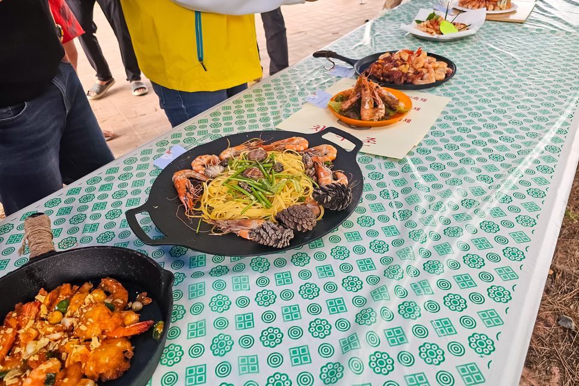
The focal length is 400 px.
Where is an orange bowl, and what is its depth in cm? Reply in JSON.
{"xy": [377, 123], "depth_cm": 82.6}
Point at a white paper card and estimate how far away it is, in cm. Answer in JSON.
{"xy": [375, 135], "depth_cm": 83.5}
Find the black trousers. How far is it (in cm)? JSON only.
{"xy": [276, 40], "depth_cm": 194.0}
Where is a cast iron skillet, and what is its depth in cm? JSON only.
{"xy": [231, 242], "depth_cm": 55.4}
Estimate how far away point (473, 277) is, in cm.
54.7
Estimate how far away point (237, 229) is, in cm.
56.5
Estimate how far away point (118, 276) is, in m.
0.531
